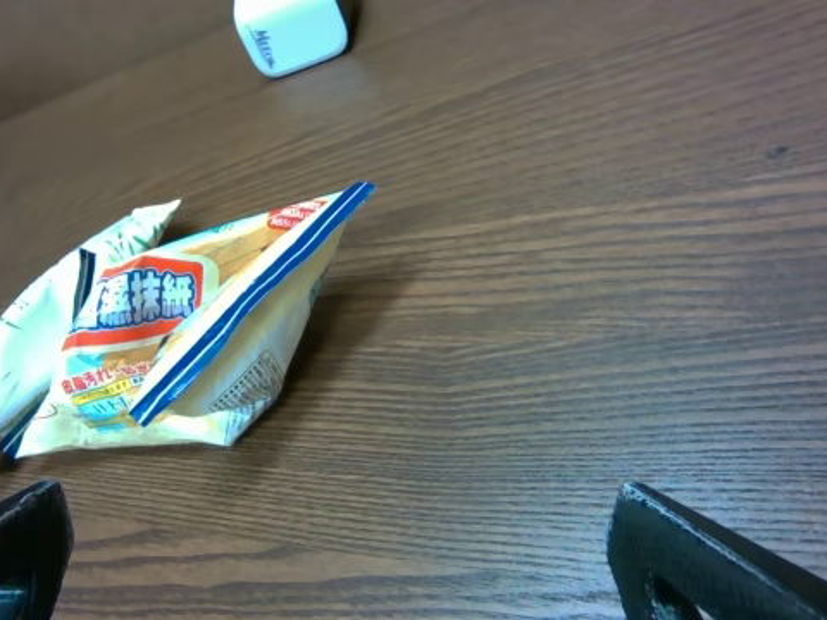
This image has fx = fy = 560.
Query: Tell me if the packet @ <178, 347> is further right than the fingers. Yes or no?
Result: no
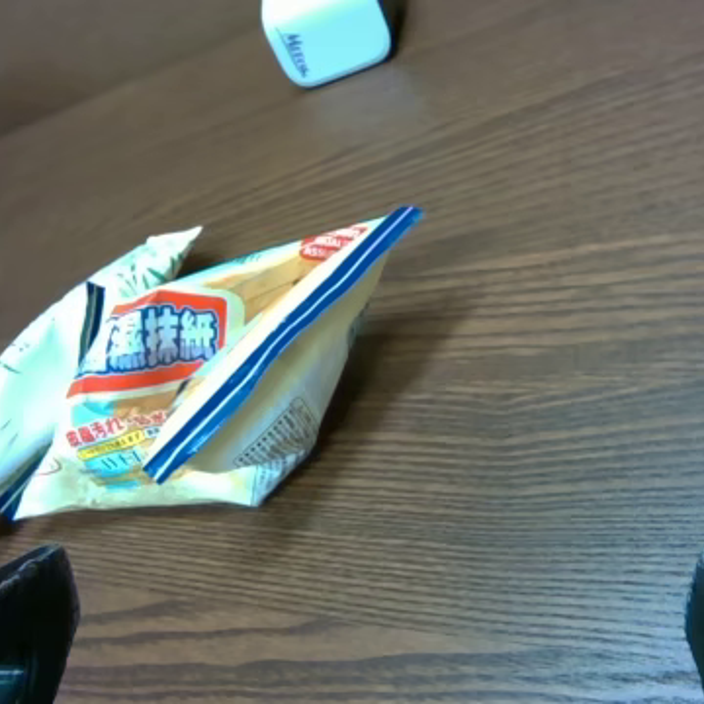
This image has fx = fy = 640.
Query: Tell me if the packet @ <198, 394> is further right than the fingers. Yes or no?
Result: no
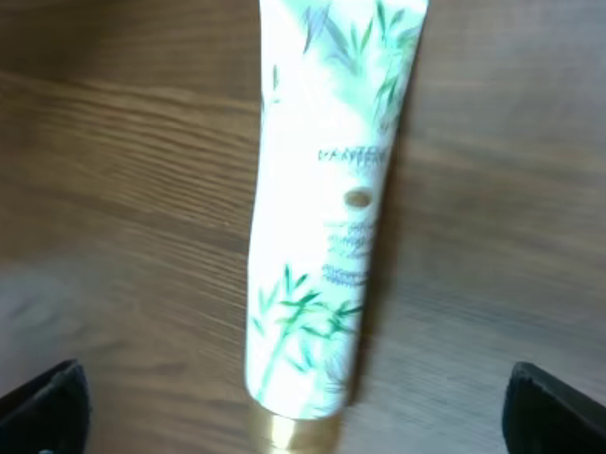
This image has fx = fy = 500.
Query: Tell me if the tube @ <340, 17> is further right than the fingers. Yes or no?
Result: yes
